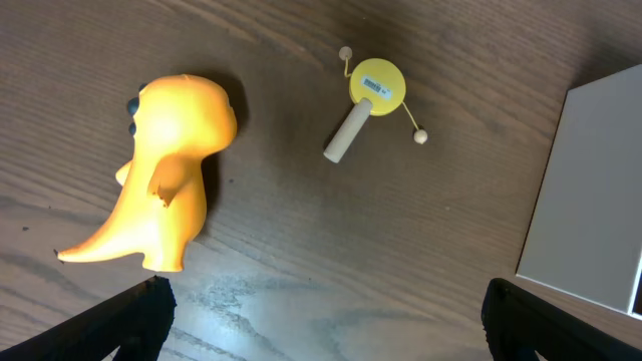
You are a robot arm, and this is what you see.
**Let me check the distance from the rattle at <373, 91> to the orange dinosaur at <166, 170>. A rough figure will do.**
approx 7 in

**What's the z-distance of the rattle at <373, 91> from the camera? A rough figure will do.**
Its depth is about 11 in.

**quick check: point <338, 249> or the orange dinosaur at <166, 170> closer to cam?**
the orange dinosaur at <166, 170>

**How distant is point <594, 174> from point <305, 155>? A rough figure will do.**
Roughly 9 in in a straight line.

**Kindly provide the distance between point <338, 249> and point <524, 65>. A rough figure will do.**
They're about 10 in apart.

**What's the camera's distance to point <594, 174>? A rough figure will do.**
About 10 in.

